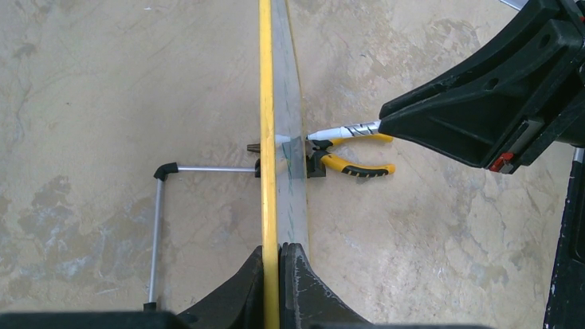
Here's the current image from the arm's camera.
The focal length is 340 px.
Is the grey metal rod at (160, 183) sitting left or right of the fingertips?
Left, no doubt.
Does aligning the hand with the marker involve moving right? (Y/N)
Y
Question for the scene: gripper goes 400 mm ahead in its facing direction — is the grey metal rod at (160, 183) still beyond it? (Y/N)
N
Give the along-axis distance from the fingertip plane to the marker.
139 mm from the fingertips.
